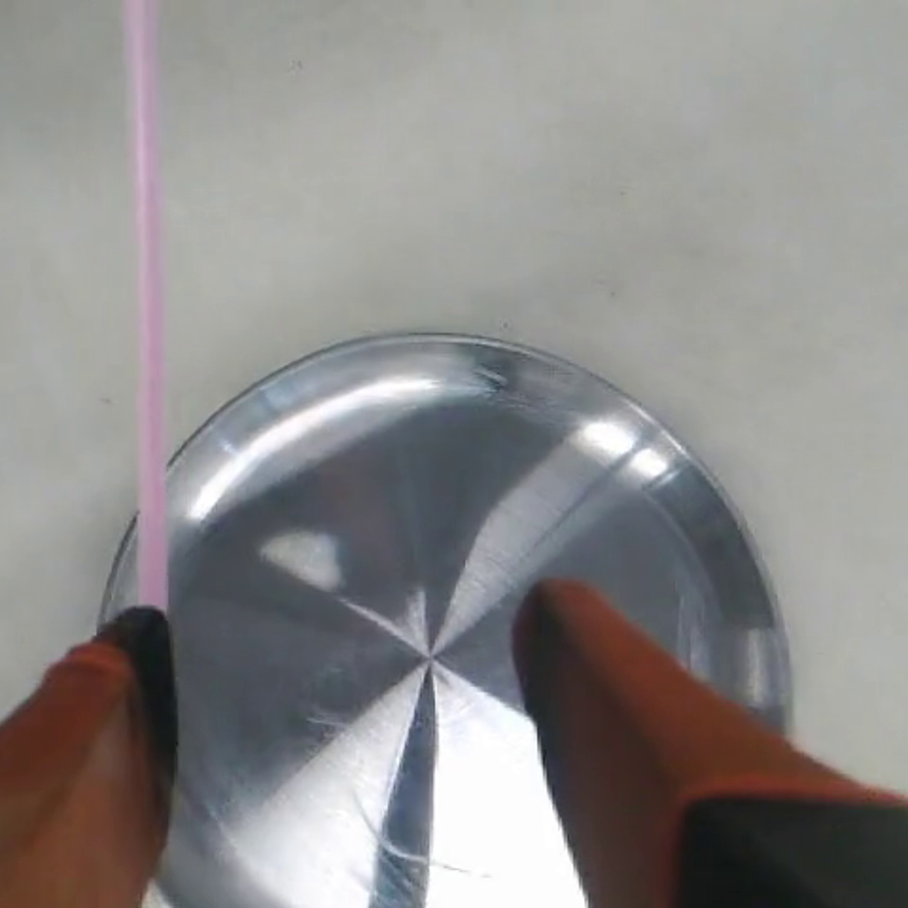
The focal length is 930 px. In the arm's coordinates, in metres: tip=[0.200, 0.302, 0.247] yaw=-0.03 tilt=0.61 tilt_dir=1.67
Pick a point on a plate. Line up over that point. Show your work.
Plate: at (649, 492)
Spot straight below the gripper: (393, 656)
Offset right in the picture ≈ 0.103 m
Offset up in the picture ≈ 0.065 m
Picture right, in the arm's axes = (cos(yaw), sin(yaw)) = (cos(-0.03), sin(-0.03)) = (1.000, -0.030)
Picture up, in the arm's axes = (-sin(yaw), cos(yaw)) = (0.030, 1.000)
Move = offset right × picture right + offset up × picture up = 0.103 × (1.000, -0.030) + 0.065 × (0.030, 1.000) = (0.105, 0.062) m
Target = tip + move = (0.200, 0.302) + (0.105, 0.062) = (0.305, 0.364) m
Length of the move = √(0.105² + 0.062²) = 0.122 m
Lined up already (within 0.02 m)? 0.122 ≥ 0.02, so no
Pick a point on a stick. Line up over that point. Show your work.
Stick: at (150, 282)
Spot straight below the gripper: (393, 656)
Offset right in the picture ≈ -0.111 m
Offset up in the picture ≈ 0.164 m
Picture right, in the arm's axes = (cos(yaw), sin(yaw)) = (cos(-0.03), sin(-0.03)) = (1.000, -0.030)
Picture up, in the arm's axes = (-sin(yaw), cos(yaw)) = (0.030, 1.000)
Move = offset right × picture right + offset up × picture up = -0.111 × (1.000, -0.030) + 0.164 × (0.030, 1.000) = (-0.106, 0.167) m
Target = tip + move = (0.200, 0.302) + (-0.106, 0.167) = (0.094, 0.469) m
Length of the move = √((-0.106)² + 0.167²) = 0.198 m
Lined up already (within 0.02 m)? 0.198 ≥ 0.02, so no
